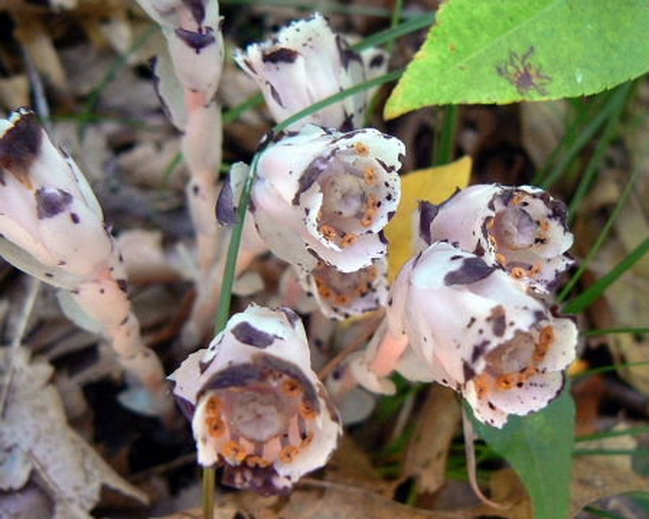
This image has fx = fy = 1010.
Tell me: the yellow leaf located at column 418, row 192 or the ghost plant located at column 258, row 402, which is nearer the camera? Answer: The ghost plant.
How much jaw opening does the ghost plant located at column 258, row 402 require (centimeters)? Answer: 1.9 centimetres.
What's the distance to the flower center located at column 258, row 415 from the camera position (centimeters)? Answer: 10.9 centimetres.
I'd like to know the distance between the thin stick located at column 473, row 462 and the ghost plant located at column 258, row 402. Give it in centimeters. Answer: 3.4 centimetres.
